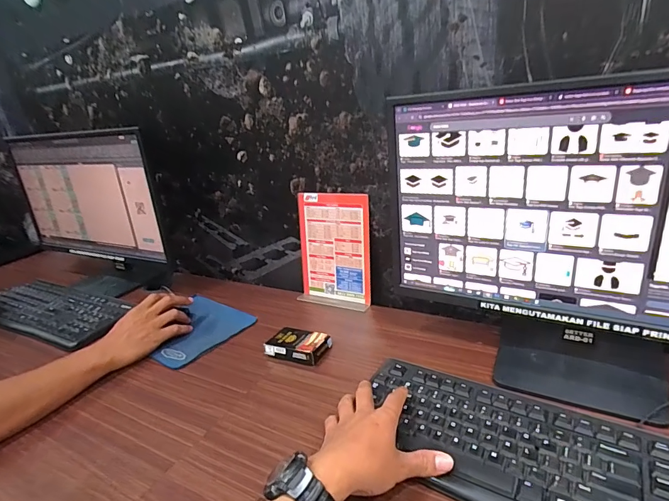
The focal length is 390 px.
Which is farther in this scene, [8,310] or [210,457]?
[8,310]

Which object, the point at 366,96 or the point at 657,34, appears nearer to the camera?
the point at 657,34

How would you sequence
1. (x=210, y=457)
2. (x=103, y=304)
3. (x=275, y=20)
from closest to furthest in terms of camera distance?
(x=210, y=457) < (x=275, y=20) < (x=103, y=304)

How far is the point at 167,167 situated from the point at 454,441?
2.832 feet

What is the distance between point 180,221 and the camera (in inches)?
39.68

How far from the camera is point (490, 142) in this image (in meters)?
0.479

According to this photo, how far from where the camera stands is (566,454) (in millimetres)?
392

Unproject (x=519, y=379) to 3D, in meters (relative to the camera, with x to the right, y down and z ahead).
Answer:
(0.245, 0.171, 0.522)

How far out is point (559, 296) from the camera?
1.632ft

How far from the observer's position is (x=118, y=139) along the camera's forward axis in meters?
0.774

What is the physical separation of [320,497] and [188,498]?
202 mm

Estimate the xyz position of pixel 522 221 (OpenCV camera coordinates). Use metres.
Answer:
(0.234, -0.036, 0.491)

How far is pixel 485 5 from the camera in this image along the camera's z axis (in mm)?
522

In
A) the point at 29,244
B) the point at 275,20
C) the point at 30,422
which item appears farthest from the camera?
the point at 29,244

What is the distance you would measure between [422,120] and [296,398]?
0.410 metres

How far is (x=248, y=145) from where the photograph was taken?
80.1 centimetres

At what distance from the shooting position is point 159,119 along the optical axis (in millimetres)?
895

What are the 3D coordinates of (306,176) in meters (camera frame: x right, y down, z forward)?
(-0.054, -0.142, 0.758)

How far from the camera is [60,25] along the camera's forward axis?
95.3 centimetres

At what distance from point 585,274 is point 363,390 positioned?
30.0cm

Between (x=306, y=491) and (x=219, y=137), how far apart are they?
703 millimetres

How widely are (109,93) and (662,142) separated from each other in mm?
1086

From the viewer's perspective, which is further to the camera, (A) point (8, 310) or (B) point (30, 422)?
(A) point (8, 310)
